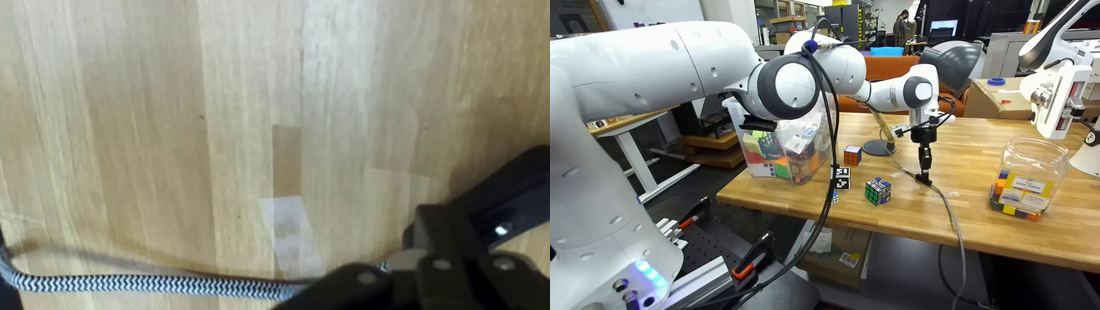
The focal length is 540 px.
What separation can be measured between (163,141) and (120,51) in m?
0.035

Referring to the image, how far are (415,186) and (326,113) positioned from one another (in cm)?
3.9

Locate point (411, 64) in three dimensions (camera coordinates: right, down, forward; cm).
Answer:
(4.2, -2.8, 16.2)

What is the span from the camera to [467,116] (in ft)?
0.527

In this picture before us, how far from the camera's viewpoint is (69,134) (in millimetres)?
228

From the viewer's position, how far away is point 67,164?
234mm

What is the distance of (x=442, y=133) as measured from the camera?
0.544 ft

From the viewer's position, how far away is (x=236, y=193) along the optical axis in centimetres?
20.7

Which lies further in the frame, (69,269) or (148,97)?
(69,269)

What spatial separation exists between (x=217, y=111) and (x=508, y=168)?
3.95 inches

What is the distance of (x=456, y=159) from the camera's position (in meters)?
0.167

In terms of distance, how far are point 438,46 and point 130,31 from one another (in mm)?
107

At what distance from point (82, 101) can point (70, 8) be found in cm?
3.5

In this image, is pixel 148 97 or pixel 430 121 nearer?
pixel 430 121

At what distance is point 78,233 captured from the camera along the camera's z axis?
249 millimetres

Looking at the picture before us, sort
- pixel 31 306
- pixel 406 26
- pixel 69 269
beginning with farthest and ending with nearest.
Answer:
pixel 31 306 > pixel 69 269 > pixel 406 26

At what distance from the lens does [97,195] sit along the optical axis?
0.235 metres

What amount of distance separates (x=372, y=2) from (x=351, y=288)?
0.288 feet

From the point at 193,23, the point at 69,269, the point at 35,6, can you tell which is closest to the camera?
the point at 193,23

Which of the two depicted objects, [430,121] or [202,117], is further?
[202,117]

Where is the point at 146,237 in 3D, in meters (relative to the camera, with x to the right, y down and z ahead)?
(-0.053, 0.034, 0.234)

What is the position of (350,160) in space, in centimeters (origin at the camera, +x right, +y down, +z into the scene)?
(2.6, 0.2, 18.2)

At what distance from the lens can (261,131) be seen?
7.55 inches
